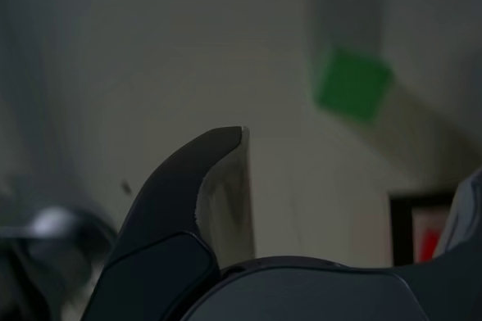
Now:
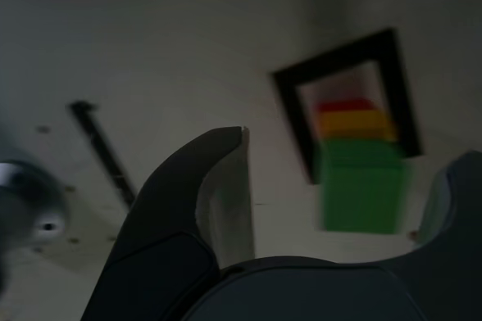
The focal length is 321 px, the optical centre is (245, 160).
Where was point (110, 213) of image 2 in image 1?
hidden
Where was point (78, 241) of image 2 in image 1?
hidden
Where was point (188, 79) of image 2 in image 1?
[296, 179]
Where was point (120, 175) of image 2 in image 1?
hidden
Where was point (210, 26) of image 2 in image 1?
[336, 138]
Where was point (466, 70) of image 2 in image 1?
out of view
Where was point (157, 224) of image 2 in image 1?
on the gripper
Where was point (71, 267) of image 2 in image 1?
hidden
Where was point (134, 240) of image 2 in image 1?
on the gripper
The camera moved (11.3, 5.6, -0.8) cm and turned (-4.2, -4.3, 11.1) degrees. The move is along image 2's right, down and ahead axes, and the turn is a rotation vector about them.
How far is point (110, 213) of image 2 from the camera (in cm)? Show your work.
Match in image 1: hidden, so can't triangulate
Depth ~ 34.8 cm
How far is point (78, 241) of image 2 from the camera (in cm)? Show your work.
Match in image 1: hidden, so can't triangulate
Depth ~ 37.2 cm
